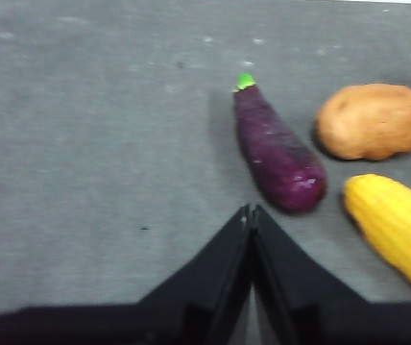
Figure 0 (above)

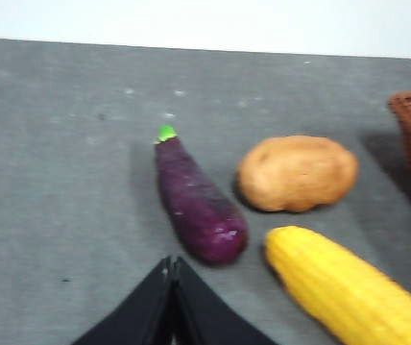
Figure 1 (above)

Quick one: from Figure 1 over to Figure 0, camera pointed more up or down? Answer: down
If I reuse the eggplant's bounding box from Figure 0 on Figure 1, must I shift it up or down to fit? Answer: down
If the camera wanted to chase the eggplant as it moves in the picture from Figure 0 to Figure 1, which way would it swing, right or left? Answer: left
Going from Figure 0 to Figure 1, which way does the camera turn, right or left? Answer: right
